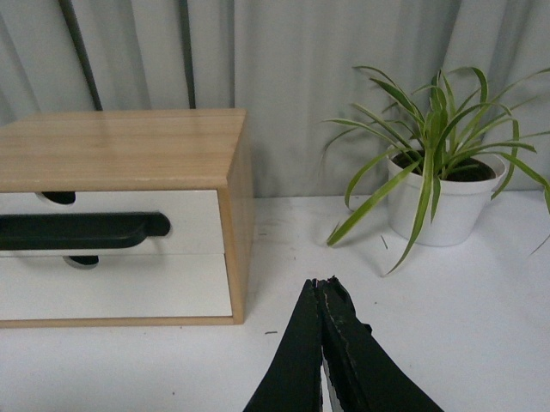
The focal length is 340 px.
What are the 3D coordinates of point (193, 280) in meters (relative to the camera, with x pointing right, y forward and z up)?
(-0.093, 0.388, -0.080)

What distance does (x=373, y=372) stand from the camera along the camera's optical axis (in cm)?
6.5

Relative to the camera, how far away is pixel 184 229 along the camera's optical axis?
13.77 inches

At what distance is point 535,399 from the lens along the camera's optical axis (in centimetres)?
34.7

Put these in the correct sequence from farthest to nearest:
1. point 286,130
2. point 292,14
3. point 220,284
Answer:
1. point 286,130
2. point 292,14
3. point 220,284

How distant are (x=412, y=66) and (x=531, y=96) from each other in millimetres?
199

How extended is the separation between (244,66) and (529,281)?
53.7cm

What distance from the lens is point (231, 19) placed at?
0.52m

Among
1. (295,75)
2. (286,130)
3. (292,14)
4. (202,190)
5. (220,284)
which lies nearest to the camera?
(202,190)

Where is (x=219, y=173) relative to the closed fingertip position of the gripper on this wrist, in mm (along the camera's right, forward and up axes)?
(-62, 228, 57)

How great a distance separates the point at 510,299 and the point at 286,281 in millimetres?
306

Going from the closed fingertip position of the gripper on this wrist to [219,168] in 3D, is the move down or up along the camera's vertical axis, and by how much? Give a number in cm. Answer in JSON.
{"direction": "up", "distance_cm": 6.3}

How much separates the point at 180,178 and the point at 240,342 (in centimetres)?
21.2

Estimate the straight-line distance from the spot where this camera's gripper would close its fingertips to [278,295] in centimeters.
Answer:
38.5

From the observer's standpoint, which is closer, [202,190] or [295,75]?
[202,190]

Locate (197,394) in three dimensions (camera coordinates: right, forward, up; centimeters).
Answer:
(-8.2, 35.5, -19.3)

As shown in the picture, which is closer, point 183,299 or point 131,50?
point 183,299

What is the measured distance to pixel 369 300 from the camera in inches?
18.20

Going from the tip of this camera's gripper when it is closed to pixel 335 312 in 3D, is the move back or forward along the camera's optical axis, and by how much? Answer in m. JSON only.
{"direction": "back", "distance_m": 0.017}

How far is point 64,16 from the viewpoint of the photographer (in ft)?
1.67

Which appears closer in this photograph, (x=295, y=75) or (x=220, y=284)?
(x=220, y=284)

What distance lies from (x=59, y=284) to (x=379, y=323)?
0.39m

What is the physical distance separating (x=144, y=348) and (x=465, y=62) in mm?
615

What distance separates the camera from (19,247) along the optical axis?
1.061 ft

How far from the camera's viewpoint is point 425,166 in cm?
46.4

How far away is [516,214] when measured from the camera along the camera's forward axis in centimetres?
63.3

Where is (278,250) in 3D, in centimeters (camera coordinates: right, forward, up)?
(0.5, 56.1, -6.6)
